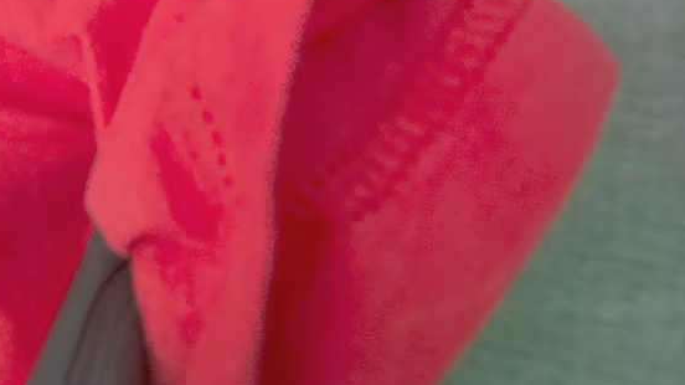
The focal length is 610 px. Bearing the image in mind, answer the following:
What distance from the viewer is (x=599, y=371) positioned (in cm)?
11.5

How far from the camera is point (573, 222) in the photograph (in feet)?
0.359

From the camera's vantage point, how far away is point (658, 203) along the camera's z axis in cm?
10.7

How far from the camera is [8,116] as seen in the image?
12.1 centimetres

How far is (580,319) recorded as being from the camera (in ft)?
0.371

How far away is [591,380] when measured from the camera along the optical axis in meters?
0.115

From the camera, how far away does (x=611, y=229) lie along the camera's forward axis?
0.109 m

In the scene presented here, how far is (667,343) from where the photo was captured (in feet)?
0.366
